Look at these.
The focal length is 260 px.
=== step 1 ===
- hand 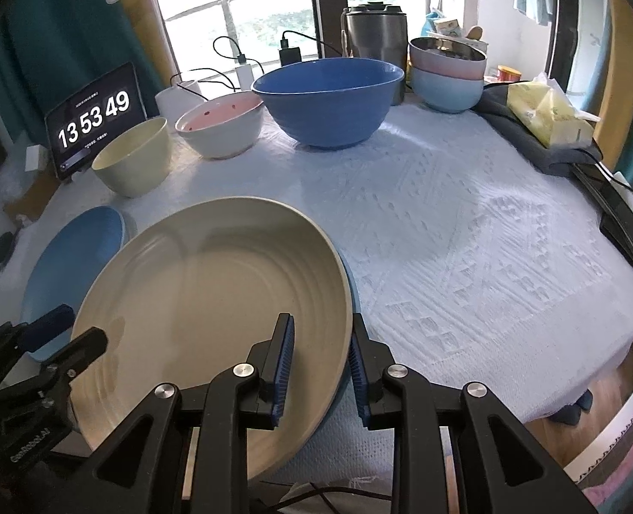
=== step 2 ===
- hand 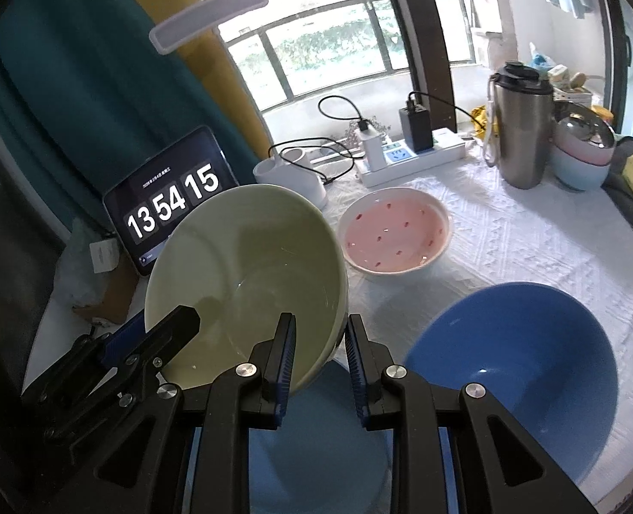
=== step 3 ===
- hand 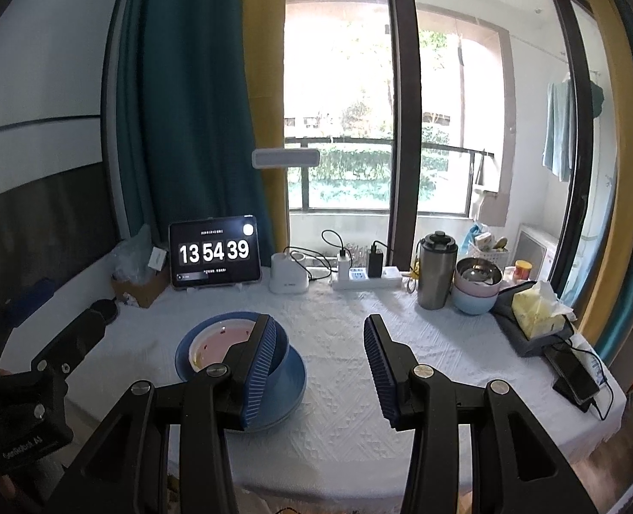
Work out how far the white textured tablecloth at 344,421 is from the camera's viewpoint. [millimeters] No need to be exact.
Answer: 330 mm
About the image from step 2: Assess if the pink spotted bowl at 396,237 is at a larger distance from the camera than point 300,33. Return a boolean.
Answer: false
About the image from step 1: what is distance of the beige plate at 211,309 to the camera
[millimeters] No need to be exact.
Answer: 159 mm
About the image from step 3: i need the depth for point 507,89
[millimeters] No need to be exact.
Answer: 1500 mm
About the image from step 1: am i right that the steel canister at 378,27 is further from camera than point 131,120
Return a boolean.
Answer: false
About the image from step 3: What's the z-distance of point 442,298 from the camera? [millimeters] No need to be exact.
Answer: 557 mm
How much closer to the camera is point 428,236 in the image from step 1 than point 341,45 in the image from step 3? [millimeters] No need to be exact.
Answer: 520 mm
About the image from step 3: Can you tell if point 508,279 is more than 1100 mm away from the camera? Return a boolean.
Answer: false
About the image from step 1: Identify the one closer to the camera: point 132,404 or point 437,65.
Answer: point 132,404
